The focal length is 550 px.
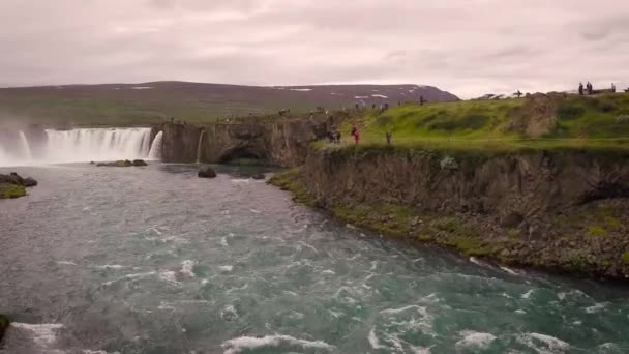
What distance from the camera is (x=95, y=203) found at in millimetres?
63562

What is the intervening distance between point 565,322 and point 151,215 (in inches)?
1610

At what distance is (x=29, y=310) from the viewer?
30.2 metres

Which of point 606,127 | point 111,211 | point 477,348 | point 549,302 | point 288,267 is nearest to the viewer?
point 477,348

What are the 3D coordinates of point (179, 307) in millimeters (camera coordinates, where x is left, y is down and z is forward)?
(7516, 7286, 30438)

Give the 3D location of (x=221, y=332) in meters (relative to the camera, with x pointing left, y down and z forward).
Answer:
(4.62, 7.77, 27.28)

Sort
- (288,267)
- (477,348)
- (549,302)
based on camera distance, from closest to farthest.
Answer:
(477,348), (549,302), (288,267)

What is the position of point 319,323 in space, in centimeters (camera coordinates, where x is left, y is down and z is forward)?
(-24, 759, 2836)

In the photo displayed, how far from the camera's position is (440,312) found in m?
29.7

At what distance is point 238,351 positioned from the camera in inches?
992

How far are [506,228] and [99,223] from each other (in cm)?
3711

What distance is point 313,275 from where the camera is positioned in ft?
118

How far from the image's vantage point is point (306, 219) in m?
53.5

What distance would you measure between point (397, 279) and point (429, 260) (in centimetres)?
504

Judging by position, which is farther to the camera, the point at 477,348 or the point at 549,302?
the point at 549,302

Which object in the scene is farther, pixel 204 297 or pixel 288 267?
pixel 288 267

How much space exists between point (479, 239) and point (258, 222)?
837 inches

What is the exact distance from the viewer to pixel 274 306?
3067 cm

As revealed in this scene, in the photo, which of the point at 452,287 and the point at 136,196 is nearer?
the point at 452,287

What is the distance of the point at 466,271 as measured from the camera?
36.6 meters

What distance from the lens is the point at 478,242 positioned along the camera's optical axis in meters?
40.9

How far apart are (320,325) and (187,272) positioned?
40.3 ft

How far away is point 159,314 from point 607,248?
92.2 ft
